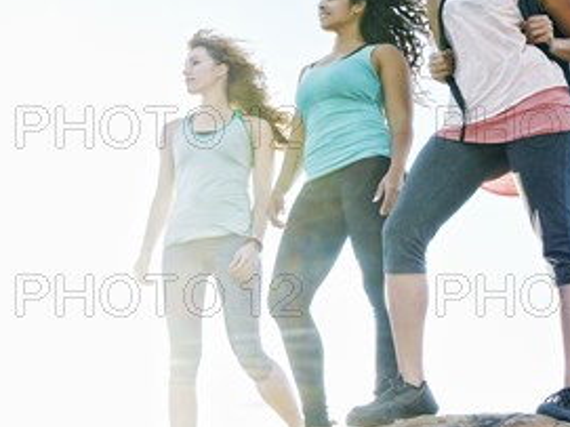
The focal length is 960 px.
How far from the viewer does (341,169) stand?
5144mm

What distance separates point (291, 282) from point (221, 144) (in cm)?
107

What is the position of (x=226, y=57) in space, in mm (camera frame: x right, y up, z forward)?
(-377, 997, 6133)

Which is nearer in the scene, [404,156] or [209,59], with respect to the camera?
[404,156]

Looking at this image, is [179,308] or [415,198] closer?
[415,198]

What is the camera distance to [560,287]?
13.7 ft

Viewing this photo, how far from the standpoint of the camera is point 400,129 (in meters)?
5.15

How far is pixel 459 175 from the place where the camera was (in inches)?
177

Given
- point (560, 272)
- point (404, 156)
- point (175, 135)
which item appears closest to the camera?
point (560, 272)

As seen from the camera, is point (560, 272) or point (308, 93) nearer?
point (560, 272)

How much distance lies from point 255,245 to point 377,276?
2.65 ft

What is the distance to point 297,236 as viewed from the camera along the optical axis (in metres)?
5.26

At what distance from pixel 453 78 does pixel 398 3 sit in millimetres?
1310

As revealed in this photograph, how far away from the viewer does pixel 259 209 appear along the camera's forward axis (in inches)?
222

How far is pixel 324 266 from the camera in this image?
520 centimetres

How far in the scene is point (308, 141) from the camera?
5.35 m

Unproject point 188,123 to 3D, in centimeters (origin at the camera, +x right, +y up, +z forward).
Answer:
(-60, 56, 596)

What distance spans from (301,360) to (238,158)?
131 cm

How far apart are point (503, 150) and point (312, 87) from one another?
126 cm

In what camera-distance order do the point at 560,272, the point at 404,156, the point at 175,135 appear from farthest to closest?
1. the point at 175,135
2. the point at 404,156
3. the point at 560,272

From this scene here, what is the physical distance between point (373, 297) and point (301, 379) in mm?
627

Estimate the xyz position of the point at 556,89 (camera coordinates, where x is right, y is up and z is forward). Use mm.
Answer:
(1196, 550, 4336)

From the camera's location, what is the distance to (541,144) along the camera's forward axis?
432 cm
